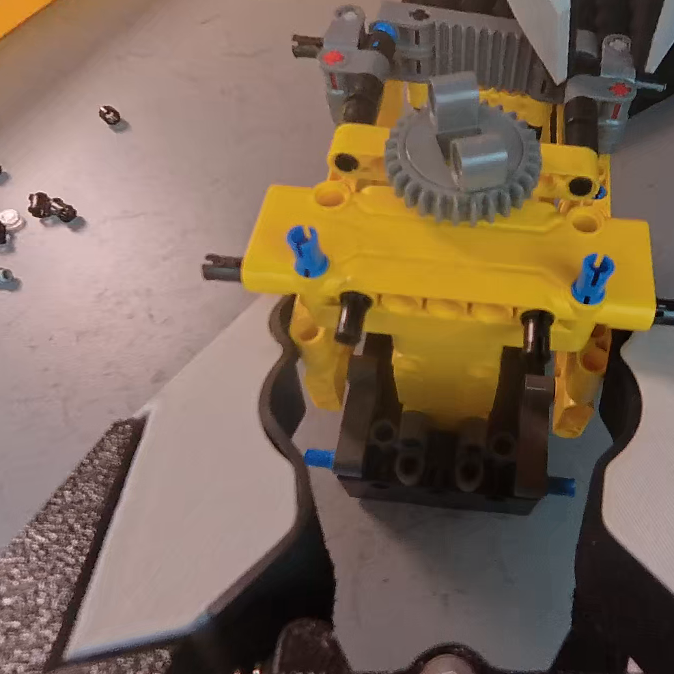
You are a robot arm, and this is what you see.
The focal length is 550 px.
> Could you work out the distance between the point at column 545, row 65 and the point at column 260, row 278 in centimeters? Format: JSON
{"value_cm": 7.9}
> Going by depth from the camera, is the point at column 260, row 278 the nearer one relative to the point at column 427, row 29? Format: JSON
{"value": true}
> How far is the point at column 251, row 192 from where the picture was taken in centimeters? Format: JSON
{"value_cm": 24.9}
> Kindly provide the distance between the point at column 108, row 10 and the point at column 20, row 364. Answer in centimeters. Format: JSON
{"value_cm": 21.0}
> Compute the norm of the vector from the point at column 126, row 55 to the point at column 427, row 29. Answer in centimeters. Format: JSON
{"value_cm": 22.5}
> Is it more than 20 cm from the camera to the point at column 545, row 65? Format: JSON
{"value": false}
